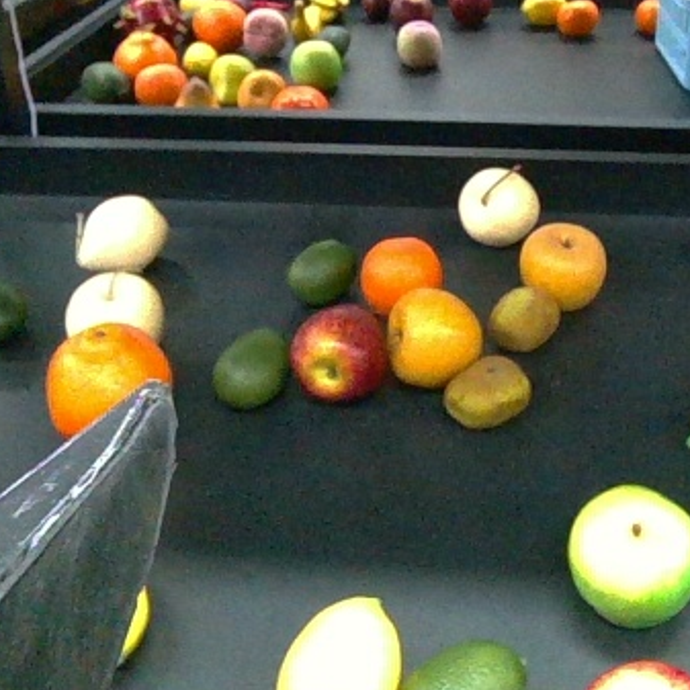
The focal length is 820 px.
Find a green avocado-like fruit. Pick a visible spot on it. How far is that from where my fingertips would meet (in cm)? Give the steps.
Where the fingertips would meet: pixel (496, 414), depth ≈ 10.0 cm
Green avocado-like fruit: pixel (471, 680), depth ≈ 44.3 cm
Ahead = object depth − fingertip depth = 44.3 − 10.0 = 34.3 cm
Right of the fingertips ≈ 1.4 cm
Down from the fingertips ≈ 22.4 cm
Distance = √(ahead² + right² + down²) = √(34.3² + 1.4² + 22.4²) = 41.0 cm
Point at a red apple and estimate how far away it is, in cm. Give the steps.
Position in the image: (336, 355)
Opposite edges: (290, 366), (384, 343)
Size in pixels = √((384 − 290)² + (366 − 343)²) = 97 px
Physical size ≈ 7.9 cm
Distance = focal length × physical size / size in pixels = 820 × 7.9 / 97 = 66.8 cm
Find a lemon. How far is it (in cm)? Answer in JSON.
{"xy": [340, 654], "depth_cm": 44.6}
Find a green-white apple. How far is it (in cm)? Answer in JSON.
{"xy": [635, 553], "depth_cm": 49.7}
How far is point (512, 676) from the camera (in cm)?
45.3
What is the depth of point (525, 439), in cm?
65.8
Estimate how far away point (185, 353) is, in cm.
75.2
